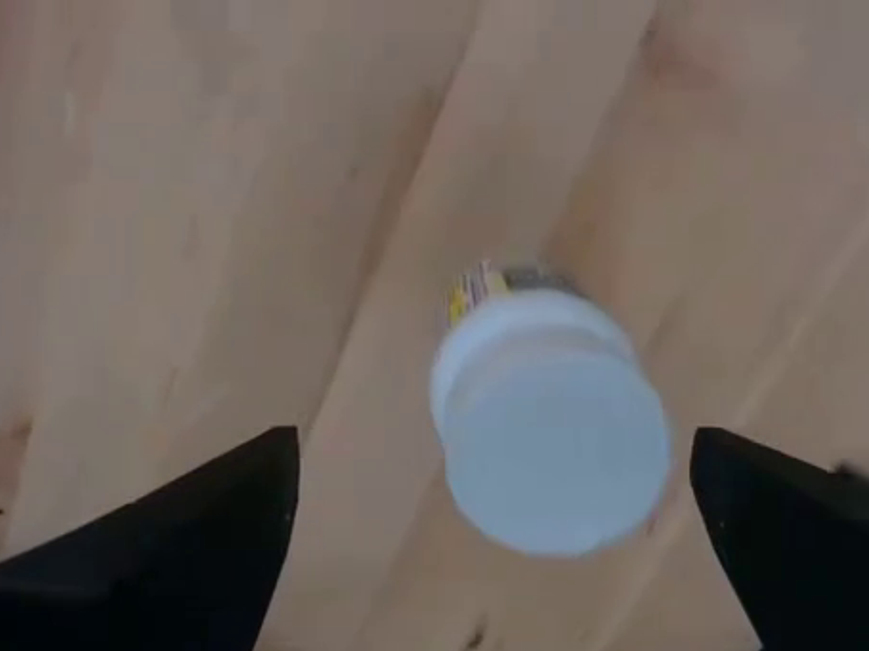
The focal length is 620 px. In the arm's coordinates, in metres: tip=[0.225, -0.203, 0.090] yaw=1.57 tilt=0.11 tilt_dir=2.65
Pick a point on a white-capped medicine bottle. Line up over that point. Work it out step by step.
White-capped medicine bottle: at (551, 420)
Going straight down, the gripper lands at: (500, 438)
Error right in the picture ≈ 0.009 m
Error up in the picture ≈ 0.004 m
Picture right, in the arm's axes = (cos(yaw), sin(yaw)) = (cos(1.57), sin(1.57)) = (0.001, 1.000)
Picture up, in the arm's axes = (-sin(yaw), cos(yaw)) = (-1.000, 0.001)
Move = error right · picture right + error up · picture up = 0.009 · (0.001, 1.000) + 0.004 · (-1.000, 0.001) = (-0.004, 0.009) m
New position = tip + move = (0.225, -0.203) + (-0.004, 0.009) = (0.221, -0.194) m
Length of the move = √((-0.004)² + 0.009²) = 0.010 m
Lined up before the move (within 0.02 m)? 0.010 < 0.02, so yes
